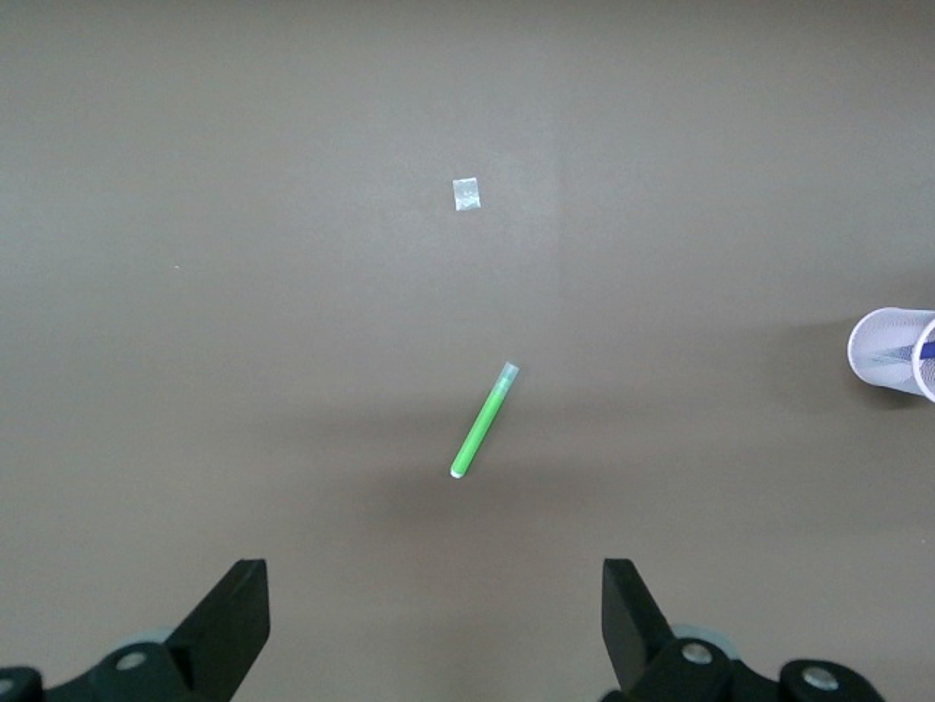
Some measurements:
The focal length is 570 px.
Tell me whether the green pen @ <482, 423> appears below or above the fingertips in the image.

Above.

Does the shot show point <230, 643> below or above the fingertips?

Below.

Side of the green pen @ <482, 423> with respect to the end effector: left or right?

right

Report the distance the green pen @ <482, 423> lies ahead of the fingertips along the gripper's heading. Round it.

Approximately 42 cm.

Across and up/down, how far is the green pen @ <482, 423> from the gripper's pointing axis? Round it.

Right 2 cm; down 4 cm.

